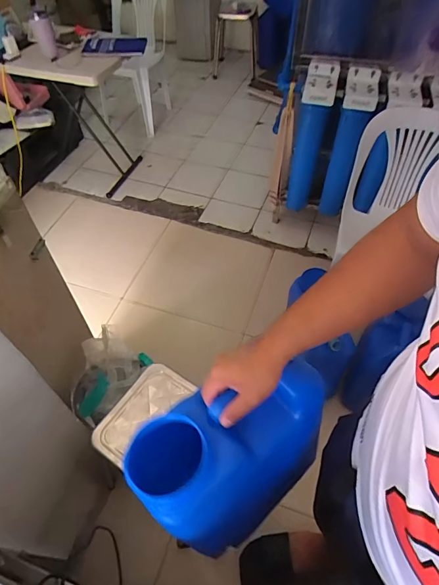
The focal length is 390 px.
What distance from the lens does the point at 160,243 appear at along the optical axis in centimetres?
211.8

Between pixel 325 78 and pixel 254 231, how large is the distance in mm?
876

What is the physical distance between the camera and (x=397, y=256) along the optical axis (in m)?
0.458

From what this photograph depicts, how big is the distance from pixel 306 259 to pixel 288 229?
0.901ft

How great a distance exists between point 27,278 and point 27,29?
4.126ft

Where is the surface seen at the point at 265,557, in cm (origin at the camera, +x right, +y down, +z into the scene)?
(14.1, 81.7, 120.2)

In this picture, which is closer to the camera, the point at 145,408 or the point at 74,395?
the point at 145,408

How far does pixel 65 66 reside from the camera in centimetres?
169.6

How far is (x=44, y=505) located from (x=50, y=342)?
43.4 centimetres

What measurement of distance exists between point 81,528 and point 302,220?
170.6 cm

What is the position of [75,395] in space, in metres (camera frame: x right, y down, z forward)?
(-0.486, 0.347, 1.314)

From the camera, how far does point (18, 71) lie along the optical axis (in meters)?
1.677

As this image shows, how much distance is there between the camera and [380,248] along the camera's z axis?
1.512 feet

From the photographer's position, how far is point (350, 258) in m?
0.484

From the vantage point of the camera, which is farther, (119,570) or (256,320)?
(256,320)

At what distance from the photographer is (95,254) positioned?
2.012 meters

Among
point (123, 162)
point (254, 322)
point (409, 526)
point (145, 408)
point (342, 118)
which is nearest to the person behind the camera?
point (409, 526)

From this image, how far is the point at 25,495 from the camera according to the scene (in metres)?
0.920

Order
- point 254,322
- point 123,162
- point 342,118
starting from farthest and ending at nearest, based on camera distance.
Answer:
point 123,162
point 254,322
point 342,118

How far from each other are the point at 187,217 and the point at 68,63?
0.900m

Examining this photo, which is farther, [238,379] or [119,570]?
[119,570]

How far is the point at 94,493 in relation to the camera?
135.2cm

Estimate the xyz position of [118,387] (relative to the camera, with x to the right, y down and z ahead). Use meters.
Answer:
(-0.312, 0.294, 1.205)
